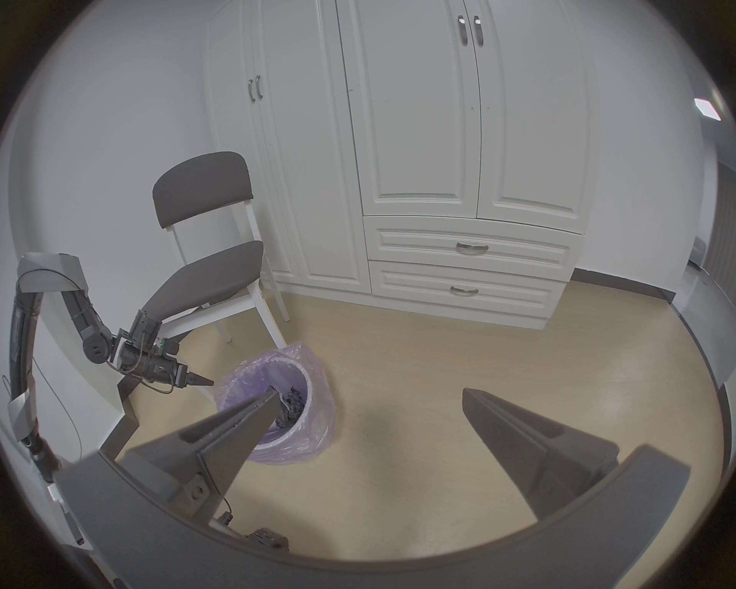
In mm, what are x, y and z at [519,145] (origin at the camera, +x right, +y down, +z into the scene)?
(437, -431, 399)

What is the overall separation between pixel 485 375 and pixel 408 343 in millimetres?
311

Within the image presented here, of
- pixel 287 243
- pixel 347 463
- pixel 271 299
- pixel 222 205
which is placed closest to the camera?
pixel 347 463

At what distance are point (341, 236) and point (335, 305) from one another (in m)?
0.384

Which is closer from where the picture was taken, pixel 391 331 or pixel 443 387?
pixel 443 387

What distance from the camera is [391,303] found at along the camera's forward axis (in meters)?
0.936

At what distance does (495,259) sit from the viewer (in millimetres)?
616

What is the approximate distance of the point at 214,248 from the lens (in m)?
1.050

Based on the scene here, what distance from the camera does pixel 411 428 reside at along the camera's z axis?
1.642 feet

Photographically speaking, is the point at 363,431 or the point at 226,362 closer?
the point at 363,431

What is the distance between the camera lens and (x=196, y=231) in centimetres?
91.3

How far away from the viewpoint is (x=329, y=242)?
84.7 cm

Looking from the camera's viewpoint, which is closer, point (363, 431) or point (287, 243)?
point (363, 431)

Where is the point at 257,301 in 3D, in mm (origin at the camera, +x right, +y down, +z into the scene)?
(-286, 18, 471)

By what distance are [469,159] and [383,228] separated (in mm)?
374

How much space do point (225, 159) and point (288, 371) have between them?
743 mm

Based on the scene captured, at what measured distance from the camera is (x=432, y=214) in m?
0.622

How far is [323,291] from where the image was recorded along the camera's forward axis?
105.9 cm

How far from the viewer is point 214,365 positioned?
0.741 metres

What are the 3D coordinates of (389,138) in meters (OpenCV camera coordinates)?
(0.067, -0.494, 0.527)

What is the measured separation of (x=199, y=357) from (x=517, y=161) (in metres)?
1.506

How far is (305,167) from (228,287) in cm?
55.6

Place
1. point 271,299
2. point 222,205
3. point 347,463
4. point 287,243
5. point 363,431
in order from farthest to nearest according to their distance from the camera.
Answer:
point 271,299 → point 287,243 → point 222,205 → point 363,431 → point 347,463
